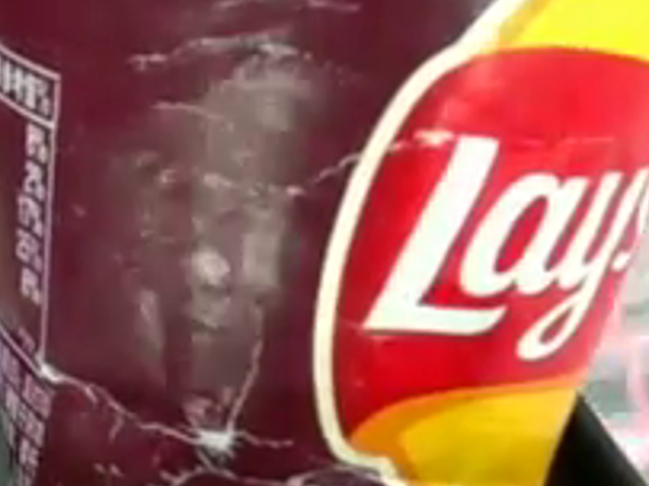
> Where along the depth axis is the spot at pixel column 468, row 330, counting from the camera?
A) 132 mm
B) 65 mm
B) 65 mm
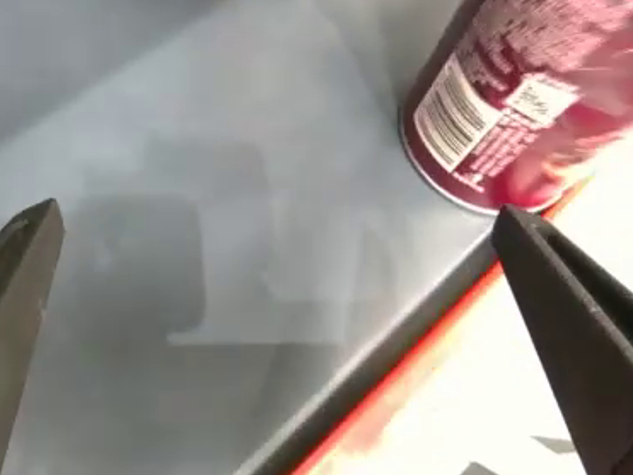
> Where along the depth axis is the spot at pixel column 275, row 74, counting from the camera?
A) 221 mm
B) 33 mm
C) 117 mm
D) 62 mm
A) 221 mm
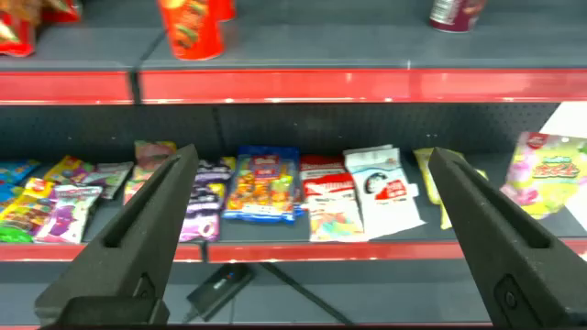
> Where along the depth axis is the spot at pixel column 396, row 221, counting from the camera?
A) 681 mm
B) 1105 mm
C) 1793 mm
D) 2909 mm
A) 681 mm
